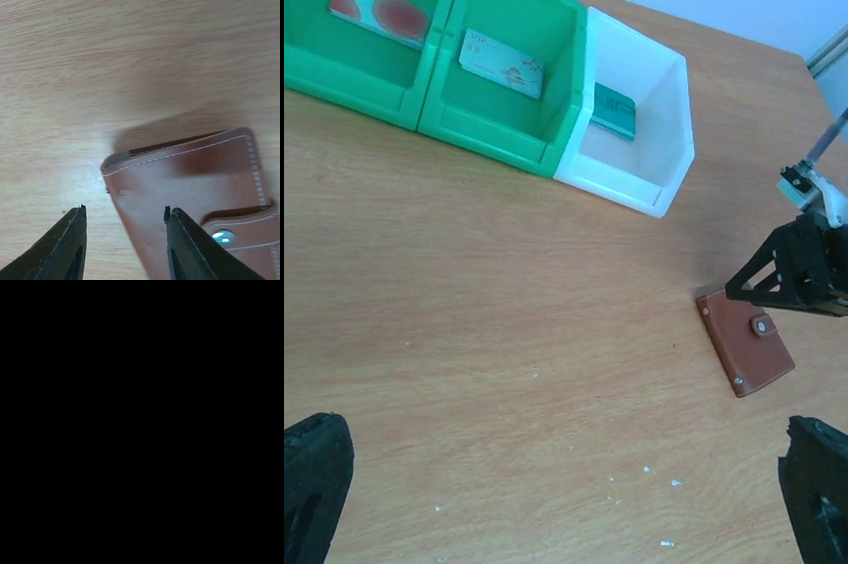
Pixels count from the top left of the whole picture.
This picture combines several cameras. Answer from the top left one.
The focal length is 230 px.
**Question:** Nearer to camera: the metal stud seen at (223, 236), or the spot at (3, 141)?
**Answer:** metal stud seen at (223, 236)

**Question:** i need the depth for the spot at (113, 82)
Use inches.
**Answer:** 4.7

**Question:** which is nearer, the spot at (139, 73) or the spot at (98, 244)
**Answer:** spot at (139, 73)

